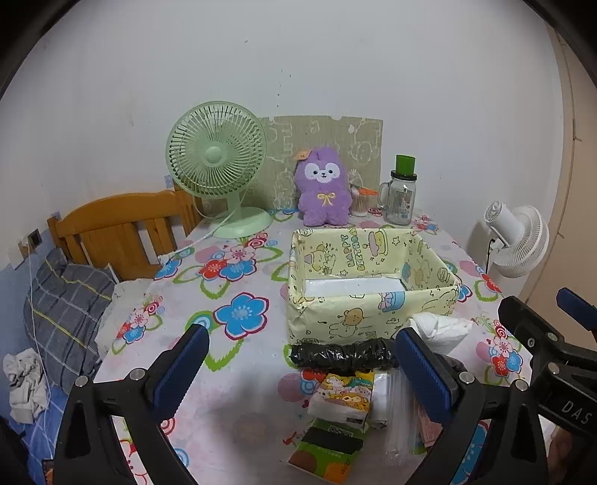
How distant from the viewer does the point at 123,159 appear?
565 mm

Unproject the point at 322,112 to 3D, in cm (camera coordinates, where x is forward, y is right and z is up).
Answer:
(54.6, 6.1, 41.4)

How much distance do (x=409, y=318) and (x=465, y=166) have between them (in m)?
0.725

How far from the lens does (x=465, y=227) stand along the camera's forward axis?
28.85 inches

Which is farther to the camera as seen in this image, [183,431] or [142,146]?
[142,146]

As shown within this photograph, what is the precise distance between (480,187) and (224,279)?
2.979 ft

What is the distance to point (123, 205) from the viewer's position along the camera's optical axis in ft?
2.041

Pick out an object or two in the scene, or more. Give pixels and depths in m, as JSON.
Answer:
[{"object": "green desk fan", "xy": [216, 164], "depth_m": 0.406}, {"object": "black bag roll", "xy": [341, 356], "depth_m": 0.215}, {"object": "green packet", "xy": [324, 451], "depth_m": 0.147}, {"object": "purple plush", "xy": [324, 192], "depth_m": 0.551}, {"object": "wooden chair", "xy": [123, 227], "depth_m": 0.672}, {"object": "cartoon tissue pack", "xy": [345, 397], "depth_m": 0.172}]

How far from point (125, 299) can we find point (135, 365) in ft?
1.129

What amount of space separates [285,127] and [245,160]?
0.770ft

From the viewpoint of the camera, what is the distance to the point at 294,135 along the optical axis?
583 mm

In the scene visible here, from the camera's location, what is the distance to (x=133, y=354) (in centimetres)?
25.0

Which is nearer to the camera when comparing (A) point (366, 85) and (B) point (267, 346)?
(B) point (267, 346)

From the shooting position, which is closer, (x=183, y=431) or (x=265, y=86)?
(x=183, y=431)

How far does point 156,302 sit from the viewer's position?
1.127 ft

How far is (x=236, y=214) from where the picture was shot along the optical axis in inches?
22.70

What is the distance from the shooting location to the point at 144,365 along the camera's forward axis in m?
0.239

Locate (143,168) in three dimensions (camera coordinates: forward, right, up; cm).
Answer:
(59.5, -53.3, 31.0)
